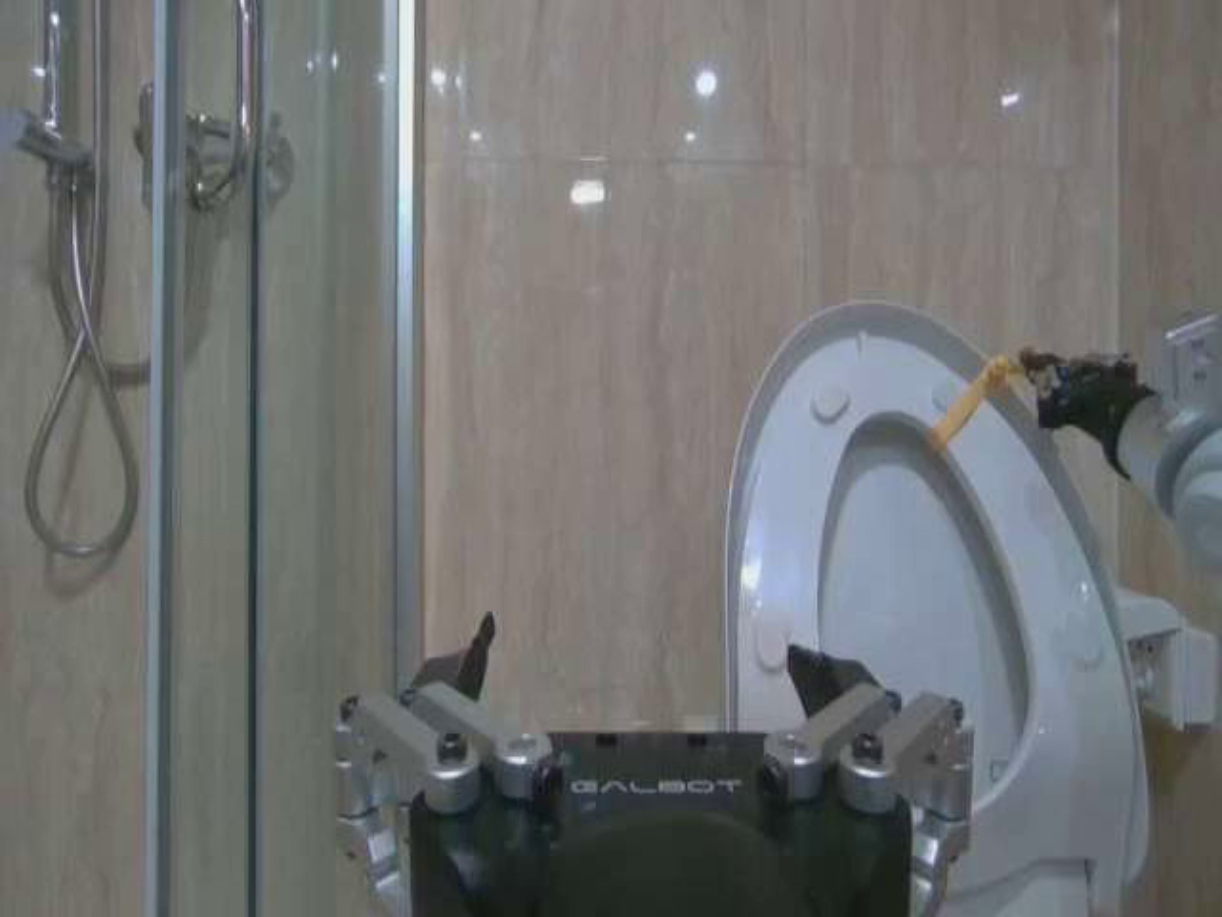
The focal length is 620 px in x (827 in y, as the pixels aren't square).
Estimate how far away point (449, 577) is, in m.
0.917
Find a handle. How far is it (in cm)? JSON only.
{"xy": [210, 190], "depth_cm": 51.9}
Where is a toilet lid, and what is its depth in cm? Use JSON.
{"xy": [948, 572], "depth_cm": 66.6}
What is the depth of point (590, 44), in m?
0.946
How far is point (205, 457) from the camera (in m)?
0.483
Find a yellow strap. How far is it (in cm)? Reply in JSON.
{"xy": [990, 381], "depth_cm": 65.6}
